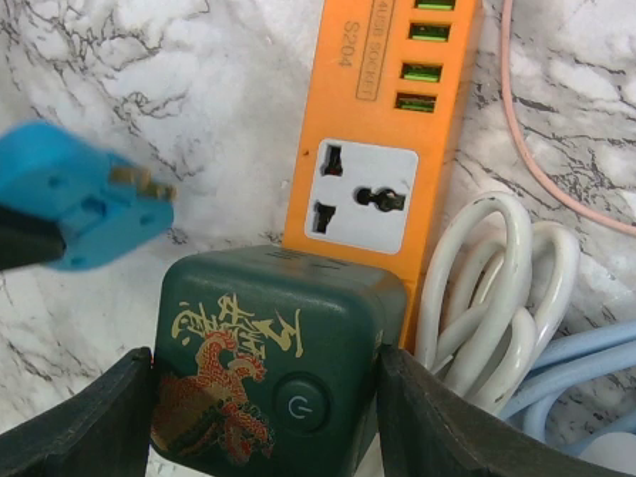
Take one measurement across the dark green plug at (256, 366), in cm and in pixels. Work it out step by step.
Actual span ~ 5.5 cm
Endpoints: (157, 342), (371, 395)
Span in pixels = sqrt((371 - 157)**2 + (395 - 342)**2) = 220 px
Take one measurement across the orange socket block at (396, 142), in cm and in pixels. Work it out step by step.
Actual span ~ 5.0 cm
Endpoints: (304, 126), (452, 153)
Span in pixels = sqrt((452 - 304)**2 + (153 - 126)**2) = 150 px
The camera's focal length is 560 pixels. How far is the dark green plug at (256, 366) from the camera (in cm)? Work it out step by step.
Depth = focal length * actual span / span in pixels = 560 * 5.5 / 220 = 14.0 cm
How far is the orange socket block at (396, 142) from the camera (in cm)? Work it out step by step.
Depth = focal length * actual span / span in pixels = 560 * 5.0 / 150 = 18.7 cm
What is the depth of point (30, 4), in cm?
25.6
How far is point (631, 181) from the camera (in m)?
0.19
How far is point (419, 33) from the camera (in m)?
0.17
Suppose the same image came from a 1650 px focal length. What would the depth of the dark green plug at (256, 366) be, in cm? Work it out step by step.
Depth = focal length * actual span / span in pixels = 1650 * 5.5 / 220 = 41.2 cm
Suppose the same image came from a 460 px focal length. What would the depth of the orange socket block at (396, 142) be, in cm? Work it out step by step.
Depth = focal length * actual span / span in pixels = 460 * 5.0 / 150 = 15.3 cm
